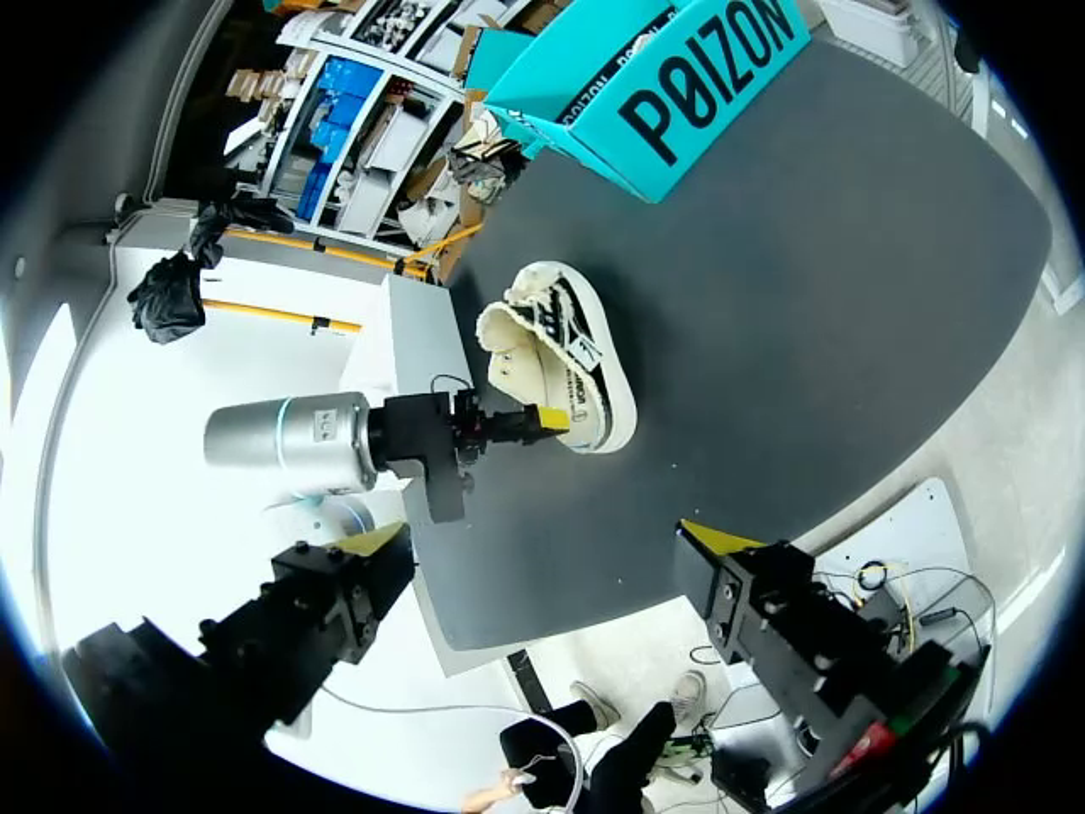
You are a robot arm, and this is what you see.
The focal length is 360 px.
(1) 30 cm wide hole, the shoe at (x=553, y=348) pass or not
Format: JSON
Solution: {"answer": true}
(2) Estimate depth: the shoe at (x=553, y=348). Give it in centimetres. Format: JSON
Solution: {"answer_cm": 34.7}
